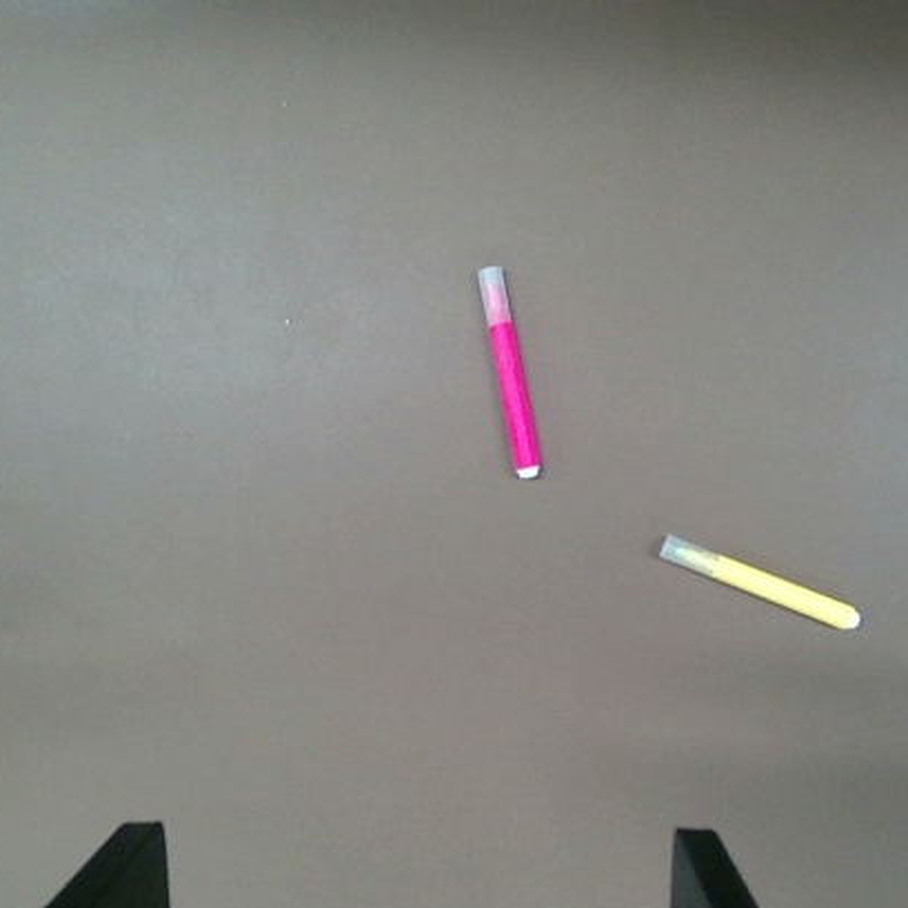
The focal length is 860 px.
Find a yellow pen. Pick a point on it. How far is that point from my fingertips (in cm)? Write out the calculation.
Where the fingertips would meet: at (430, 849), depth ≈ 16.4 cm
Yellow pen: at (682, 553), depth ≈ 54.9 cm
Forward = object depth − fingertip depth = 54.9 − 16.4 = 38.5 cm
Right of the fingertips ≈ 13.6 cm
Down from the fingertips ≈ -4.9 cm
Straight-line distance = √(forward² + right² + down²) = √(38.5² + 13.6² + (-4.9)²) = 41.1 cm
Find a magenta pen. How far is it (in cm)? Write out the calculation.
Pixel: (493, 283)
Edges: (488, 267), (531, 478)
Span in pixels = √((531 − 488)² + (478 − 267)²) = 215 px
Physical span ≈ 13.5 cm
Distance = focal length × physical span ÷ span in pixels = 860 × 13.5 ÷ 215 = 54.0 cm
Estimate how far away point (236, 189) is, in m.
0.55
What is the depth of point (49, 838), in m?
0.61
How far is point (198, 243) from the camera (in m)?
0.56
